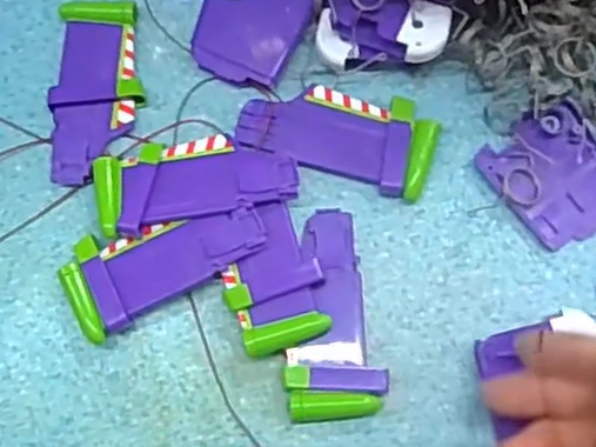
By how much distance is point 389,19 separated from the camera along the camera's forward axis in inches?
13.76

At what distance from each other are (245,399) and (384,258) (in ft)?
0.290

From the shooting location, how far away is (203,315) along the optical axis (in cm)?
35.1

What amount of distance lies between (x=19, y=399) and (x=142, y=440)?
58 millimetres

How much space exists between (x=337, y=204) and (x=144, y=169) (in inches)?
3.54

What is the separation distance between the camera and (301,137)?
0.361 meters

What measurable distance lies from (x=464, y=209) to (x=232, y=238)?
10.7 cm

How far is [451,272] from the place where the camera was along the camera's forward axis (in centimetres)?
35.2

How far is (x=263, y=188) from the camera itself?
34.7cm

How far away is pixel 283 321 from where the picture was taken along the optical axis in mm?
335

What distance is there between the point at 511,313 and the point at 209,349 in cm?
13.5

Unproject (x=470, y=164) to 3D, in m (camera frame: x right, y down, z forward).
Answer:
(0.080, -0.027, 0.363)

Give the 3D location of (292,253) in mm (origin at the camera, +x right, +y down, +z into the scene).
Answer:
(-3, 13, 345)

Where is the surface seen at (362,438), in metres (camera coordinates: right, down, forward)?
(0.028, 0.092, 0.337)

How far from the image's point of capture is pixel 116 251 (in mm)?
349

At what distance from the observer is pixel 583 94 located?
0.357m

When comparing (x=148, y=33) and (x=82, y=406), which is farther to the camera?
(x=148, y=33)

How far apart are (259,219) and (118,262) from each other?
0.216ft

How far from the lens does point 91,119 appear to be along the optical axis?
0.364m

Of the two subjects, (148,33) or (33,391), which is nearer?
(33,391)
